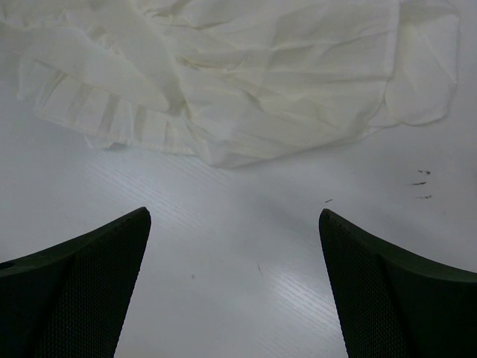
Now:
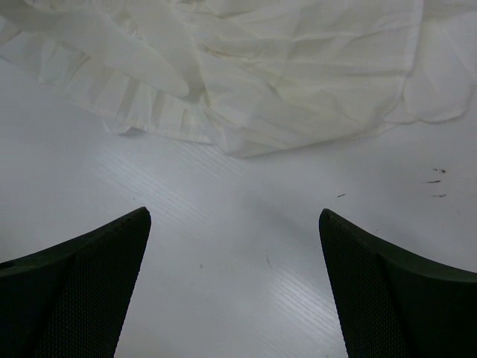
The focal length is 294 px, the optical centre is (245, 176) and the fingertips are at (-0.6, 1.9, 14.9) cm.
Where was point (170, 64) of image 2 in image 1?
[149, 79]
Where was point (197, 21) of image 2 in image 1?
[174, 34]
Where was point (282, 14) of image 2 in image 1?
[260, 24]
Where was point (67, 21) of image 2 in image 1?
[42, 38]
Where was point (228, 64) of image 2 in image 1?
[208, 76]
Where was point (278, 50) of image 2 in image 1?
[257, 60]
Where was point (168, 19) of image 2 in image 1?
[145, 33]
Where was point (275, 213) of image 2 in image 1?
[265, 220]
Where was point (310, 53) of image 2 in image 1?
[289, 62]
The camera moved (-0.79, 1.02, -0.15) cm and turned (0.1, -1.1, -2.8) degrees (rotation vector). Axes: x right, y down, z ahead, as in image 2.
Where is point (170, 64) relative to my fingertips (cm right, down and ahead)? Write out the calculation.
In image 1: (149, 79)
Lens distortion: small
Without the rotation = (149, 79) rotated by (-0.1, 1.1, 2.8) degrees = (160, 76)
Parallax in y = 76 - 64 = 12 px
Pixels from centre = 76 - 176 = -100 px
Depth = (focal length · move down - pixels from centre · move ahead) / parallax = (294 · 1.02 - (-100) · (-0.15)) / 12 = (299.88 - 15) / 12 = 284.88 / 12 = 23.7 cm
Right of the camera = (x - centre x) · depth / focal length = (170 - 245) · 23.7 / 294 = -6.0 cm
Down from the camera = (y - centre y) · depth / focal length = (64 - 176) · 23.7 / 294 = -9.0 cm
From the fingertips = (right, down, depth) - fingertips = (-6.0, -9.0, 23.7) - (-0.6, 1.9, 14.9) = (-5.4, -10.9, 8.8) cm
Between the fingers? no
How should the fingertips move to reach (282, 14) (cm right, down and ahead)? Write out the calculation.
In image 1: (260, 24)
Lens distortion: small, but there's too little parallax to triangulate reliably
Estimated depth ≈ 23.0 cm
Right of the camera ≈ 3.0 cm
Down from the camera ≈ -12.9 cm
From the fingertips = (right, down, depth) - fingertips = (3.0, -12.9, 23.0) - (-0.6, 1.9, 14.9) = (3.6, -14.8, 8.1) cm
Between the fingers? no
